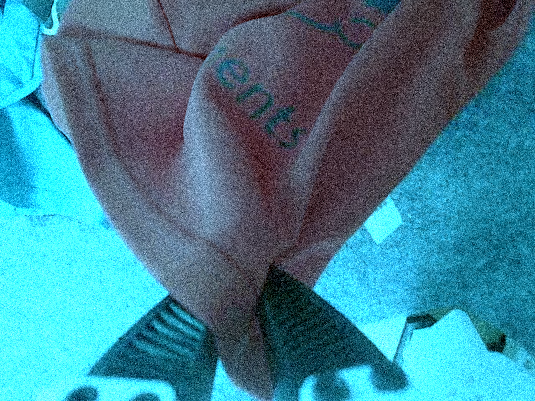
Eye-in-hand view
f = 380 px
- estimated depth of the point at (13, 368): 0.264 meters.
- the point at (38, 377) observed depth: 0.264 meters.
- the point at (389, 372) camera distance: 0.077 meters.
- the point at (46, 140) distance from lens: 0.216 meters.
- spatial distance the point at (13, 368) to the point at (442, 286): 0.287 meters.
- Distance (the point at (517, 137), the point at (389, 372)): 0.164 meters.
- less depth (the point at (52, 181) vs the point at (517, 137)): The point at (517, 137).
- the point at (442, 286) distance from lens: 0.214 meters.
